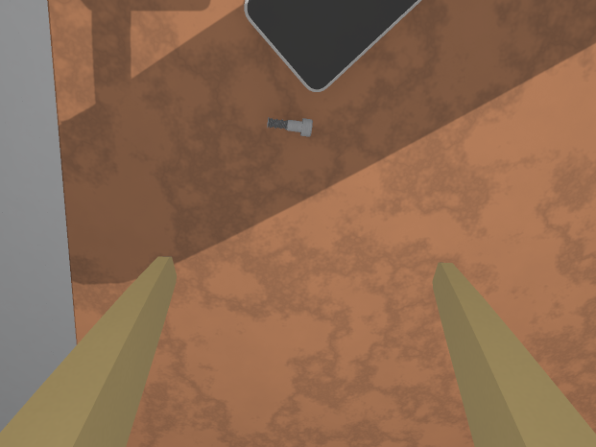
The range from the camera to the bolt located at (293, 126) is 28.0 cm.
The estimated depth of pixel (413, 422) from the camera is 44.0 cm.
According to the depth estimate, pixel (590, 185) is 31.5 cm from the camera.
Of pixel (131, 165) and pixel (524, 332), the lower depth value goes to pixel (131, 165).
